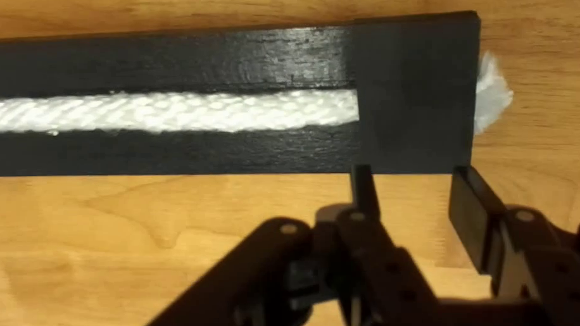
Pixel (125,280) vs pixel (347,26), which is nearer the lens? pixel (347,26)
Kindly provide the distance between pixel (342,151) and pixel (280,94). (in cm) about 3.7 centimetres
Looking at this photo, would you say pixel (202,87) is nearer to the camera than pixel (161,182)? yep
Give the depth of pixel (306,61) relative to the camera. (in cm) about 19.2 centimetres
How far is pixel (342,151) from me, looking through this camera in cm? about 20.6 centimetres
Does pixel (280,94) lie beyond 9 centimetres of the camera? yep
